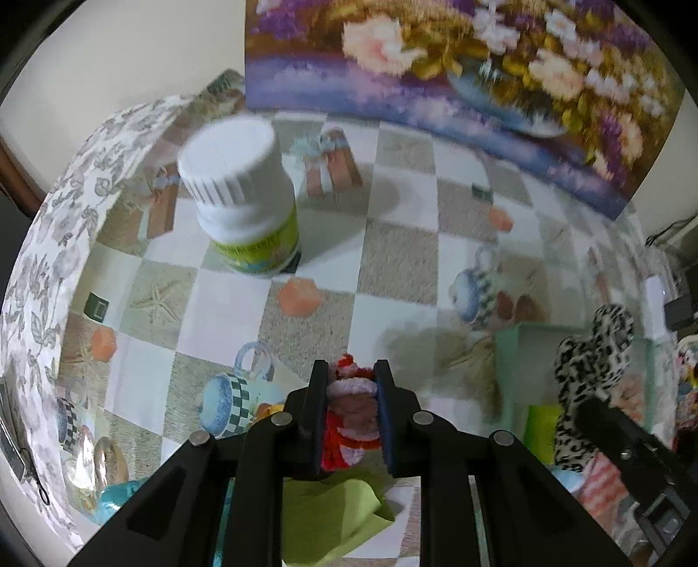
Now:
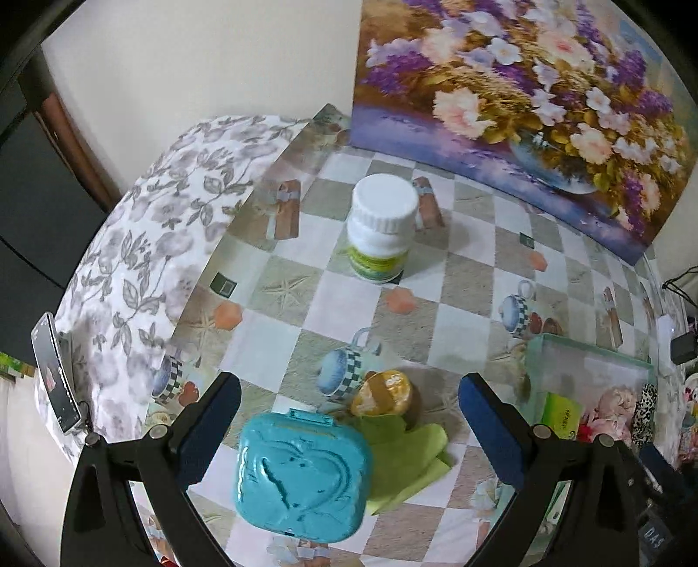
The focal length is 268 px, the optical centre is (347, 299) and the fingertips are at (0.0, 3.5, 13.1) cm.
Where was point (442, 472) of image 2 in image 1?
[382, 525]
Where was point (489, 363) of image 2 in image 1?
[440, 373]
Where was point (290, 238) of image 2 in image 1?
[164, 234]
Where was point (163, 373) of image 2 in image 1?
[61, 417]
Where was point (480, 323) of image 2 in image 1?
[421, 316]
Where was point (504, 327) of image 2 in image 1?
[459, 317]
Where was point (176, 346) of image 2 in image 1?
[64, 386]
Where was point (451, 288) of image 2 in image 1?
[374, 269]
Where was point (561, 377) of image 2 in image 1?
[545, 377]
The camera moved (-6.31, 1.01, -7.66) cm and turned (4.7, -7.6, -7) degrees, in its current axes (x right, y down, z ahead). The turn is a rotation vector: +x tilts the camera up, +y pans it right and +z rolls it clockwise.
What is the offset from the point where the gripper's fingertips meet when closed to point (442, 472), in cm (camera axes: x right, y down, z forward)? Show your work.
In image 1: (382, 525)
Lens distortion: too large to triangulate
Depth by eye ~ 18.8 cm
Right of the camera ~ 8.2 cm
Down from the camera ~ 15.1 cm
From the fingertips = (right, down, depth) - fingertips = (8.2, 15.1, 18.8) - (0.0, 3.5, 13.1) = (8.2, 11.6, 5.7) cm
Between the fingers? no
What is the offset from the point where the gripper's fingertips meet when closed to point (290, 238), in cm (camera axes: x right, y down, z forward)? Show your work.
In image 1: (164, 234)
Lens distortion: too large to triangulate
Depth by eye ~ 29.0 cm
Right of the camera ~ -6.4 cm
Down from the camera ~ -6.8 cm
From the fingertips = (right, down, depth) - fingertips = (-6.4, -6.8, 29.0) - (0.0, 3.5, 13.1) = (-6.4, -10.3, 15.9) cm
Between the fingers? no
